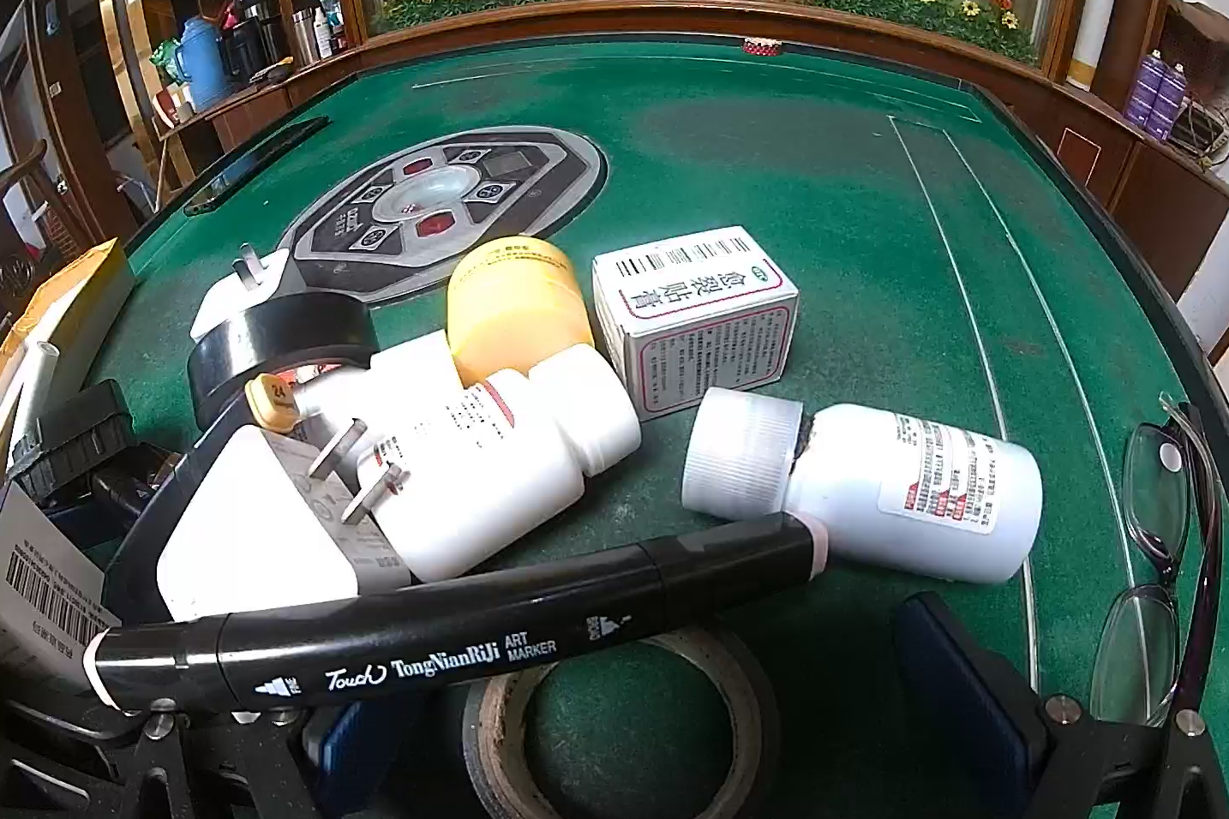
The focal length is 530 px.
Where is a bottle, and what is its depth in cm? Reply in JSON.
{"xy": [902, 493], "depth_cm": 9.7}
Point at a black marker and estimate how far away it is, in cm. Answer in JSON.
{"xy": [488, 624], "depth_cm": 7.5}
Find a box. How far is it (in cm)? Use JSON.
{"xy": [698, 311], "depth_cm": 12.3}
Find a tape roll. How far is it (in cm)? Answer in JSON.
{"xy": [317, 326], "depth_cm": 10.8}
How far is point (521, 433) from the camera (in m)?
0.106
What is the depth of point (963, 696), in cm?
7.5
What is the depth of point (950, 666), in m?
0.081
